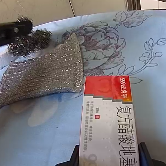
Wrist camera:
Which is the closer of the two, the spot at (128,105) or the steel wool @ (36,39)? It's the spot at (128,105).
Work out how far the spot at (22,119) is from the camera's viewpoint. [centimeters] The depth is 18.2 centimetres.
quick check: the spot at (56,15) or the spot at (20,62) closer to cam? The nearer one is the spot at (20,62).
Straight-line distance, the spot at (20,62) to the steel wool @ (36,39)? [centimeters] It's about 5.4 centimetres.
